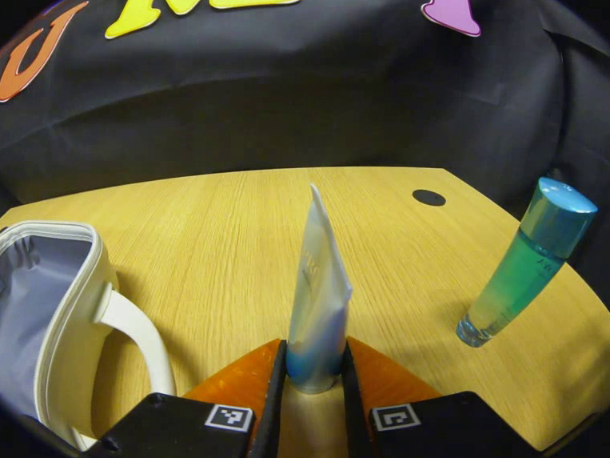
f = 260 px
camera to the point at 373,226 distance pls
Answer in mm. 276 mm
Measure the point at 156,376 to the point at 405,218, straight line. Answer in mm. 297 mm
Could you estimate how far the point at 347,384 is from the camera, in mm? 89 mm
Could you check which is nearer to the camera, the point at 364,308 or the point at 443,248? the point at 364,308
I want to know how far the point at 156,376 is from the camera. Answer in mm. 92 mm
